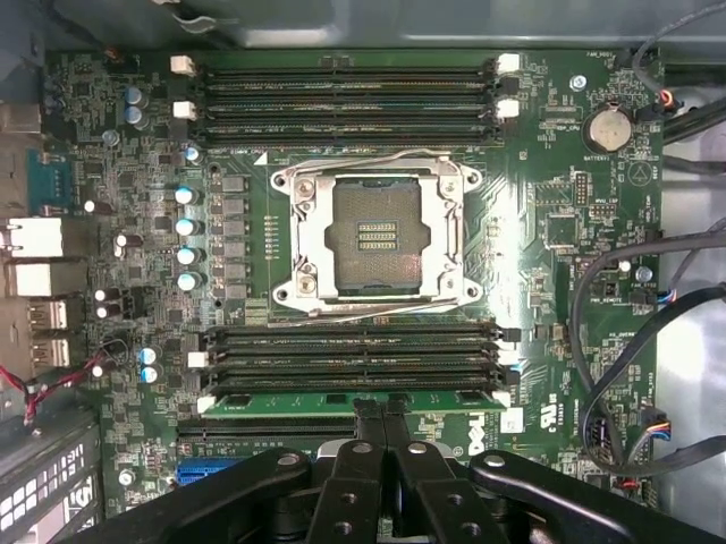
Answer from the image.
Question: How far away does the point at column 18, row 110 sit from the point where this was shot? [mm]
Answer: 195 mm.

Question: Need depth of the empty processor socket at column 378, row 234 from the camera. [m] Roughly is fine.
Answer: 0.22 m.

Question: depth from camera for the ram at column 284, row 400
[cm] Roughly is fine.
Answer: 21 cm.

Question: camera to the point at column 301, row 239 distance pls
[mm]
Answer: 218 mm.

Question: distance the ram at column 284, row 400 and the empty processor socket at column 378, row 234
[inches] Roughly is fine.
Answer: 4 in.

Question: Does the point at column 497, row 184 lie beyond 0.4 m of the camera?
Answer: No.

